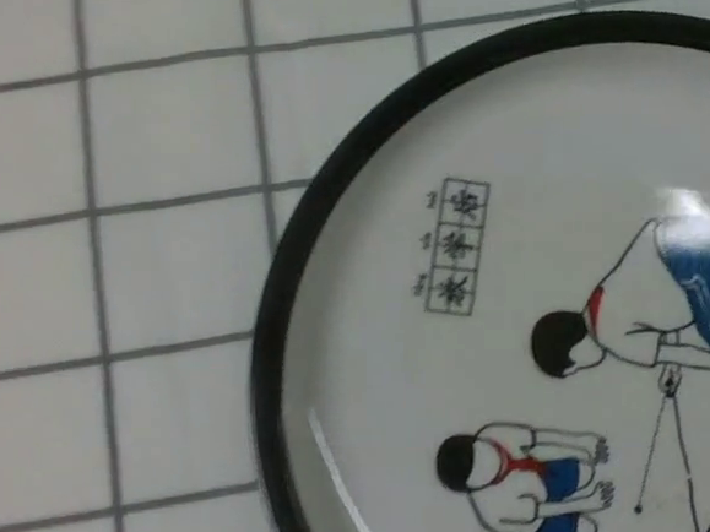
Give me the range from the camera to the surface at (139, 452). Answer in centimeters.
=> I'd estimate 31.9 centimetres.
At which pixel can you see the black-rimmed cartoon plate, and how far away, in centimeters?
=> (622, 373), 30.0 centimetres
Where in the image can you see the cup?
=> I don't see any cup in this image.
